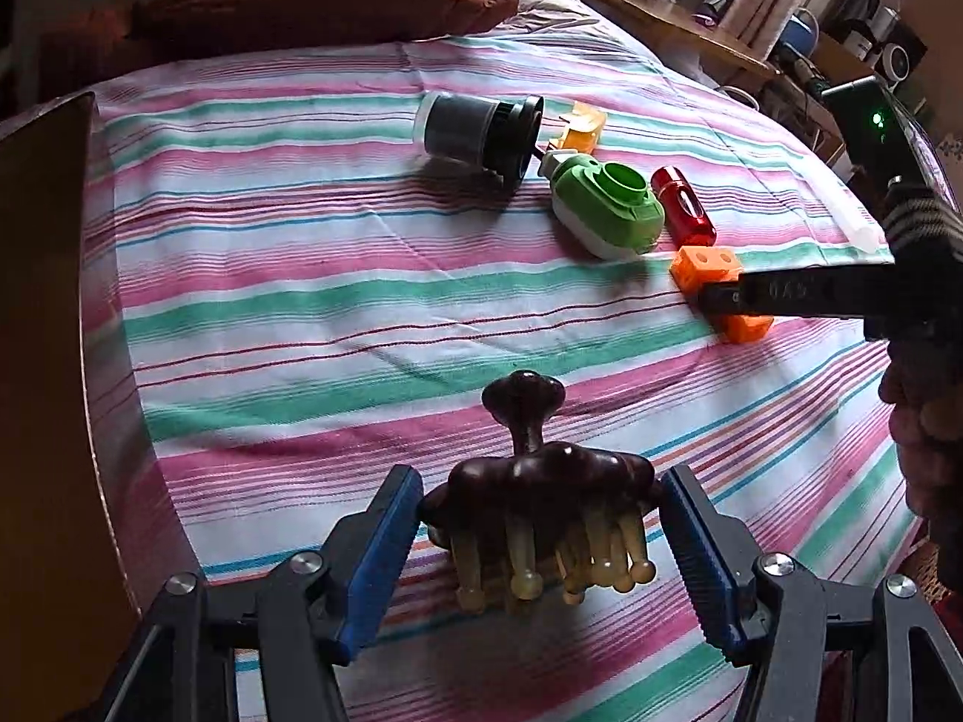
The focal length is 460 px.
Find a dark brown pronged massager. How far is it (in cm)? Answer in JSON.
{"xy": [543, 500], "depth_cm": 10.1}
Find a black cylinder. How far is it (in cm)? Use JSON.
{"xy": [480, 137], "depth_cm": 21.9}
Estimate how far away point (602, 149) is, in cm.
32.5
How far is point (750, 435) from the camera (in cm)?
20.5
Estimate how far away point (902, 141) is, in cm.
11.3
